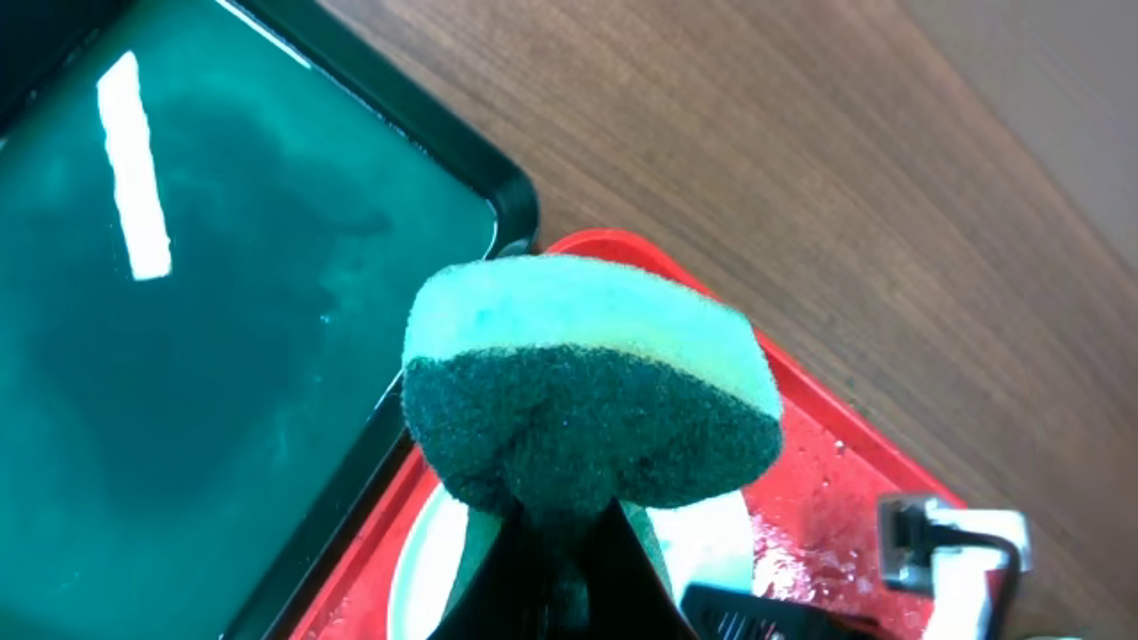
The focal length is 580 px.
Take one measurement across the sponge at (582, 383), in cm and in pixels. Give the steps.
Real size: about 4.0 cm
Endpoints: (531, 256), (631, 501)
Apparent size = sqrt((631 - 531)^2 + (501 - 256)^2) = 265 px
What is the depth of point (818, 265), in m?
0.36
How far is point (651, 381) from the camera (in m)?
0.07
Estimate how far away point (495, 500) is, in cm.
8.8
